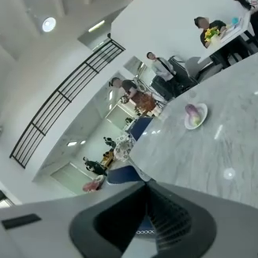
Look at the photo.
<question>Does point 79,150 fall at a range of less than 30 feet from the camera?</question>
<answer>yes</answer>
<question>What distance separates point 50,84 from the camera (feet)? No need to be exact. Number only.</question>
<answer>13</answer>
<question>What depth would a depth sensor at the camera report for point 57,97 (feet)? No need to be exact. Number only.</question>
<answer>13</answer>
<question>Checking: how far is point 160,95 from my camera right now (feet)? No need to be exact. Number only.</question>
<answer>13</answer>
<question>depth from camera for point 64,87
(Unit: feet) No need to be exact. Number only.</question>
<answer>13</answer>
